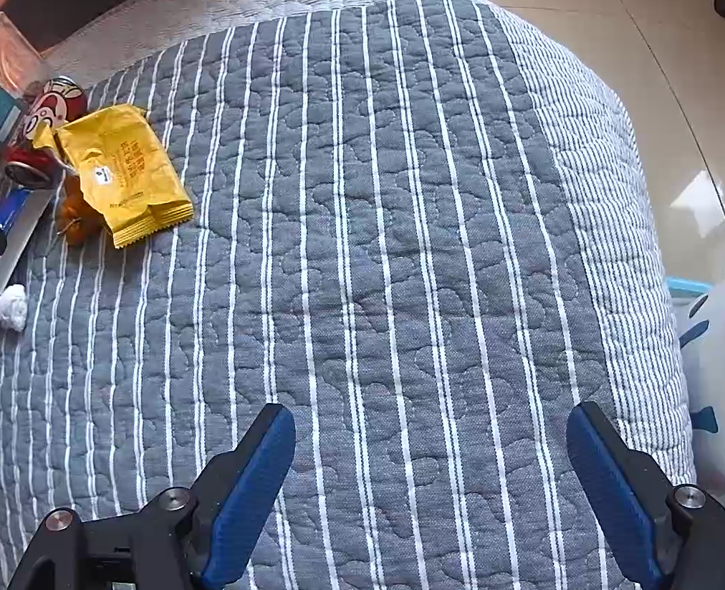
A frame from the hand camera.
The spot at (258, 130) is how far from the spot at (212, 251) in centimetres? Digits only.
8.5

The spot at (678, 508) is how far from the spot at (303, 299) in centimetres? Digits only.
19.3

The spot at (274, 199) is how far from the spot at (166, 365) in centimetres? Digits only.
11.3

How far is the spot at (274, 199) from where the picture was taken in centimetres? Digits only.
25.0

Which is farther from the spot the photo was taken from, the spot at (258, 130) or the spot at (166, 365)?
spot at (258, 130)

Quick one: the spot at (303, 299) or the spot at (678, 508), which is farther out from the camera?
spot at (303, 299)

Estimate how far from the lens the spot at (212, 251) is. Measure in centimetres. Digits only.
24.8

